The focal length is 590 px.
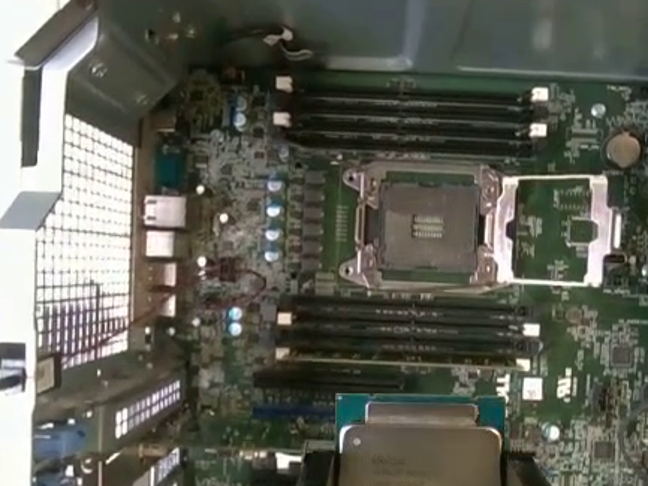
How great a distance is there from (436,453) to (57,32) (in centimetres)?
20.1

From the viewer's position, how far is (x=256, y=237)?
362mm

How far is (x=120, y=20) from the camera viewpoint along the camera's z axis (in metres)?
0.251

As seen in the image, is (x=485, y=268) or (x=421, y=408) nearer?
(x=421, y=408)

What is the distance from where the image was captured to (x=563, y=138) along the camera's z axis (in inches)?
13.77

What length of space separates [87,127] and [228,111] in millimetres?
102

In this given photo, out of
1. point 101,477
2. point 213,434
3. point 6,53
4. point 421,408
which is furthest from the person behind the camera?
point 213,434

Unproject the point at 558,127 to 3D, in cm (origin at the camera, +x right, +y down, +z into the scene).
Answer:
(14.1, -6.9, 35.0)

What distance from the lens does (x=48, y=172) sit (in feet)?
0.773

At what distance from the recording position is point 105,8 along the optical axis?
239 millimetres

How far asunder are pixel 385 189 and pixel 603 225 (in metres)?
0.125

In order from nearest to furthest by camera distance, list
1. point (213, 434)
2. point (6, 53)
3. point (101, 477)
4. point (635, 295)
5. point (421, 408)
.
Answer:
1. point (421, 408)
2. point (6, 53)
3. point (101, 477)
4. point (213, 434)
5. point (635, 295)

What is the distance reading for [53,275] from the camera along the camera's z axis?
25.3 cm

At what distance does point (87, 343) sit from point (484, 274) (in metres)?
0.217

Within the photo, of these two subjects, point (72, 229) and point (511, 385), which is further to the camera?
point (511, 385)

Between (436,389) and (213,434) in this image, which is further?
(436,389)

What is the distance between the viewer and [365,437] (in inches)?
6.05

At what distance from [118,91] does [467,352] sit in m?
0.233

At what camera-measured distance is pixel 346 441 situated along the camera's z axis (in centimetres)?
15.4

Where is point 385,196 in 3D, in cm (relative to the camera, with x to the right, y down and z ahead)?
(3.7, -2.7, 35.4)

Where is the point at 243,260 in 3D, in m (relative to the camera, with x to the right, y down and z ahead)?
(-0.048, 0.011, 0.363)

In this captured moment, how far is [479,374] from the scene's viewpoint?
0.348 m

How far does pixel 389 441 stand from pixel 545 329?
0.741 ft
